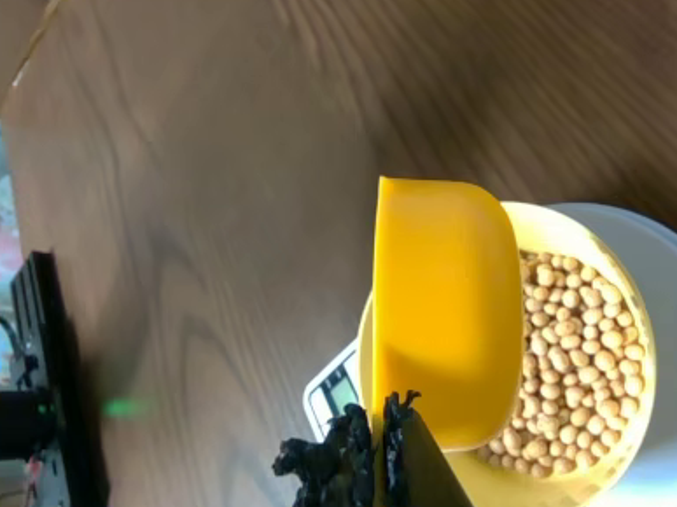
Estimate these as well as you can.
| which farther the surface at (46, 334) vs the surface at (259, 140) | the surface at (46, 334) |
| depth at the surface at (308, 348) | 15 inches |
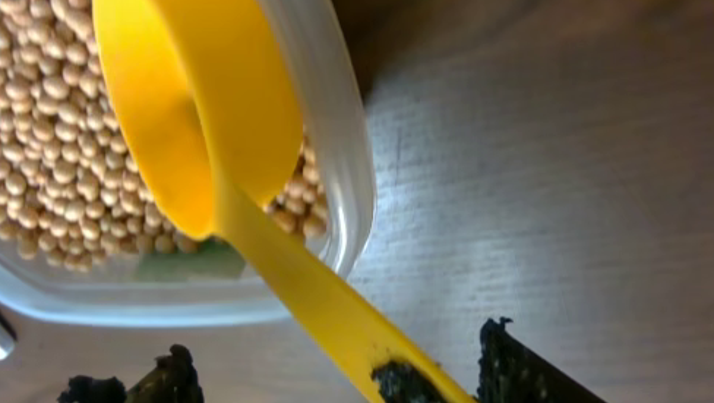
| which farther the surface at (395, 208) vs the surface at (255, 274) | the surface at (395, 208) |
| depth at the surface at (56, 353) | 13 inches |
